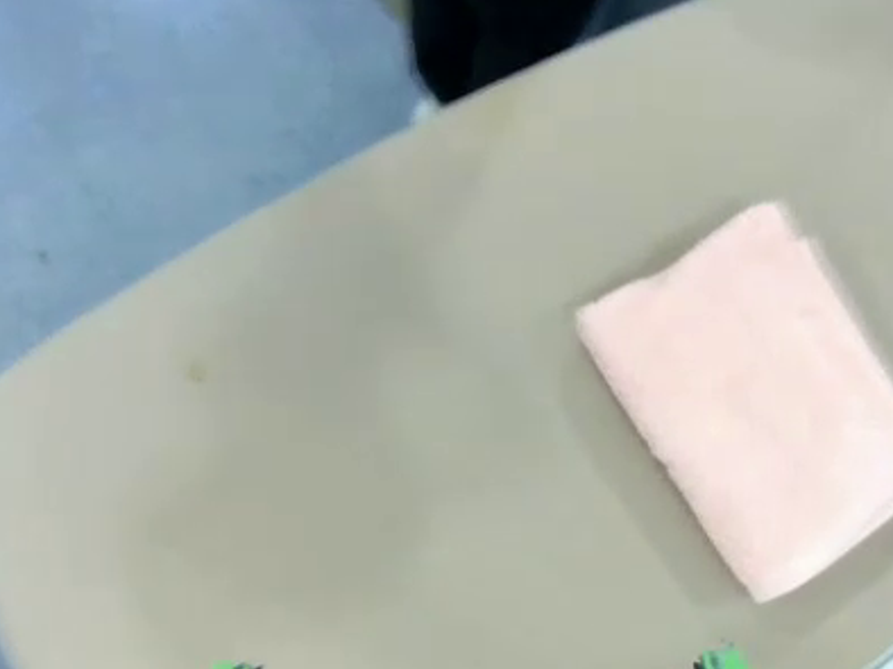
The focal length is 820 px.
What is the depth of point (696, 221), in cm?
67.5
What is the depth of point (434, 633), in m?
0.62
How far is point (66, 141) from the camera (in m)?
1.63
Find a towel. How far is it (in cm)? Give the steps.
Location: (760, 391)
Edges: (678, 260), (855, 545)
Size in the image = √((855 − 678)² + (545 − 260)²) = 335 px
Actual size ≈ 25.2 cm
Distance = focal length × actual size / size in the image = 820 × 25.2 / 335 = 61.7 cm
